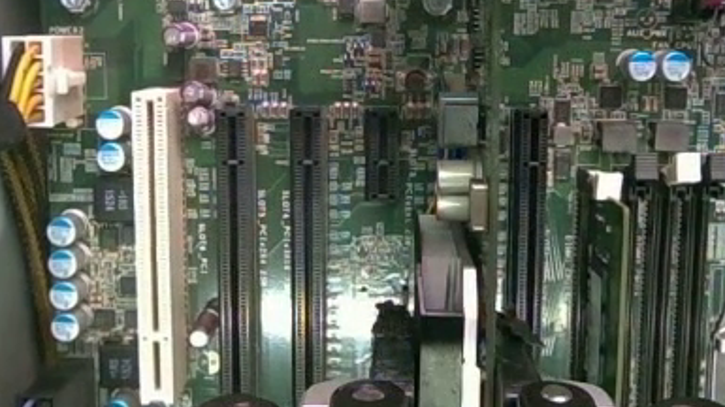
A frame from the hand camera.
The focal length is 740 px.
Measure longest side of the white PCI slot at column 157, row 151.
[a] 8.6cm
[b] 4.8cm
a
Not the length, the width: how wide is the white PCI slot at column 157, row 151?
1.2cm
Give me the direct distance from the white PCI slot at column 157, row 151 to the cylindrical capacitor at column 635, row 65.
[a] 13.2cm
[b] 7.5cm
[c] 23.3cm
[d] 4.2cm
a
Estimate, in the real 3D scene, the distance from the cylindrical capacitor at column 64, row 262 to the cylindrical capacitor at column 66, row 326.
1.8cm
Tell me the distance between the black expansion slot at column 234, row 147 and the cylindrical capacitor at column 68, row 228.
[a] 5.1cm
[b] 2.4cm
a
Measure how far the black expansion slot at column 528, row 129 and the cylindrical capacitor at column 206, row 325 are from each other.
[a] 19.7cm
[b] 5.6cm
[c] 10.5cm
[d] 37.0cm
c
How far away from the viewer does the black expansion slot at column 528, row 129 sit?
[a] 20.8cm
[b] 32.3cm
a
